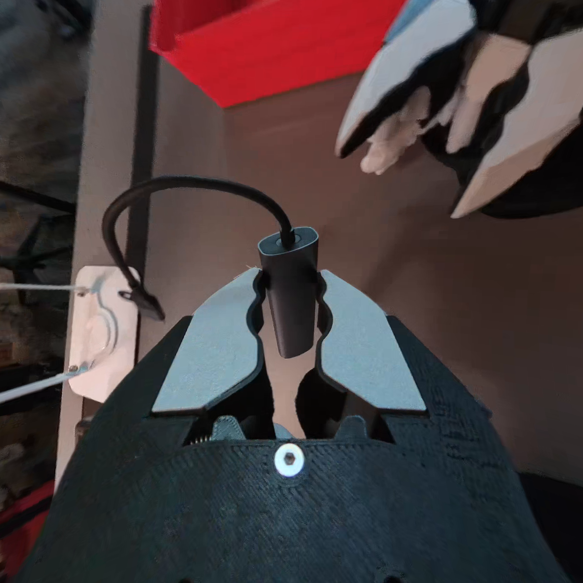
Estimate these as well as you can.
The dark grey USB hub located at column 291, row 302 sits 13.1 cm from the camera.
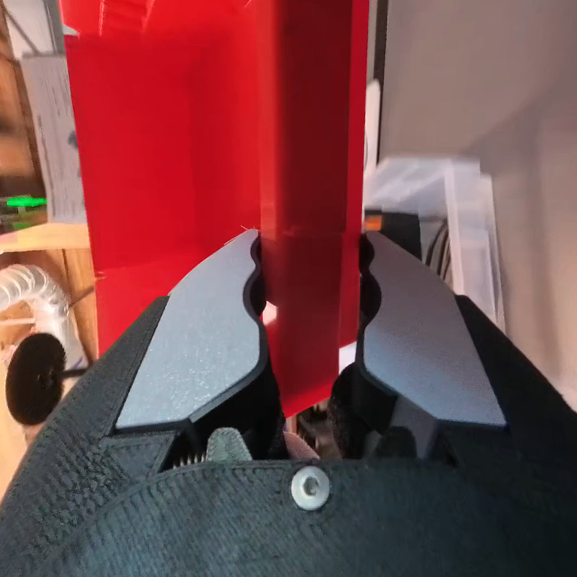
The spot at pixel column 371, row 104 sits 53.0 cm from the camera.
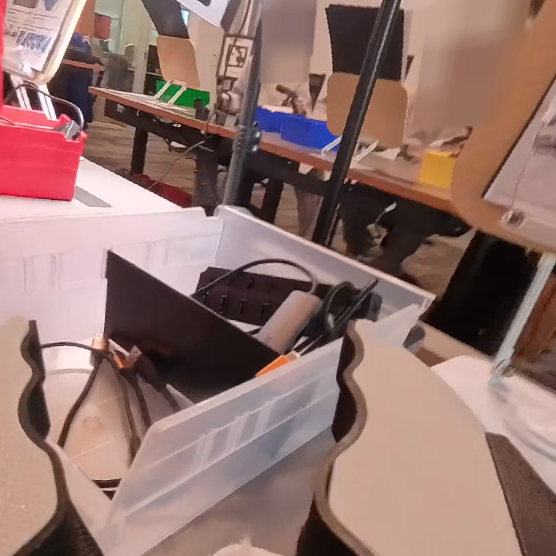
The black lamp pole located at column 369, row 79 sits 157.7 cm from the camera.
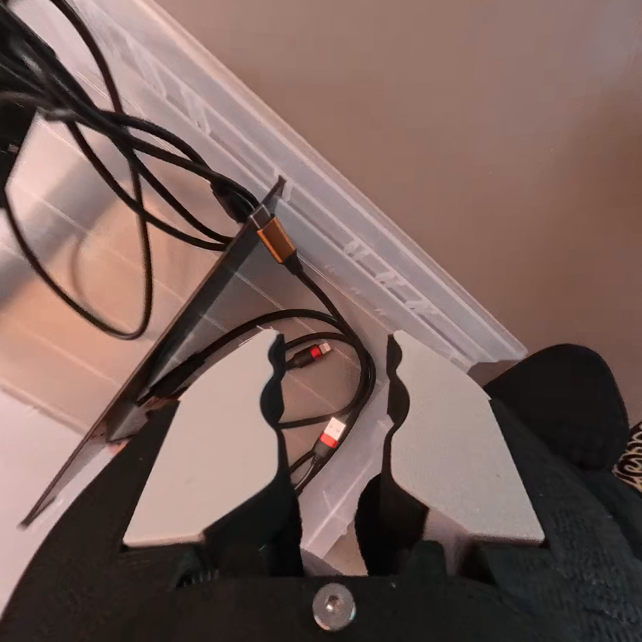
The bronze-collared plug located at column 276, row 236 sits 17.4 cm from the camera.
